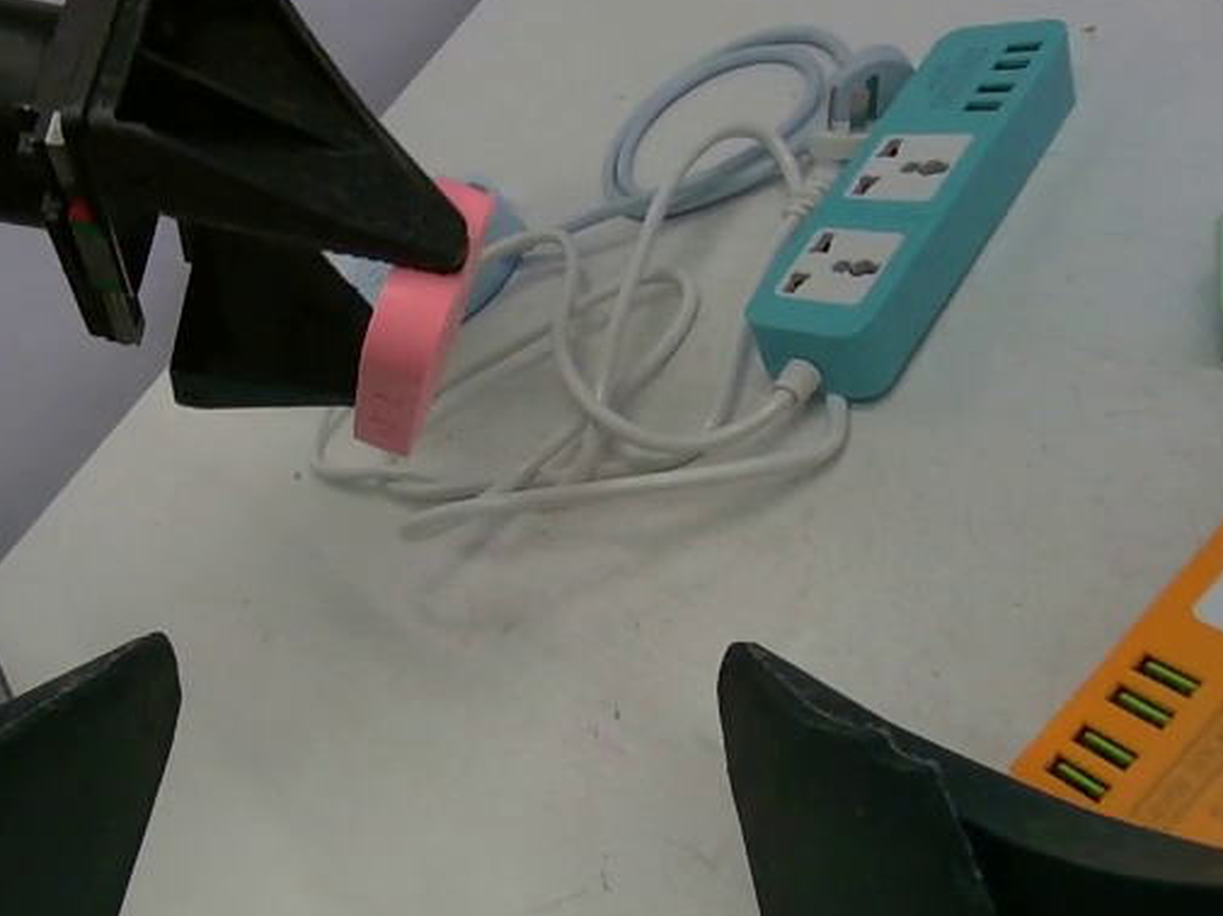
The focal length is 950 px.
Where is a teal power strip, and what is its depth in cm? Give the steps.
Location: (853, 296)
Endpoints: (856, 158), (983, 243)
Span in the image = √((983 - 856)² + (243 - 158)²) = 153 px
Actual span ≈ 5.6 cm
Distance from the camera = focal length × actual span / span in the image = 950 × 5.6 / 153 = 34.8 cm
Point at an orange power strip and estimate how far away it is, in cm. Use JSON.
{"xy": [1153, 745], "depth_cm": 20.6}
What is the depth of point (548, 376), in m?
0.449
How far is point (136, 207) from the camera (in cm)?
21.0
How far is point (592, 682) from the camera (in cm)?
33.9
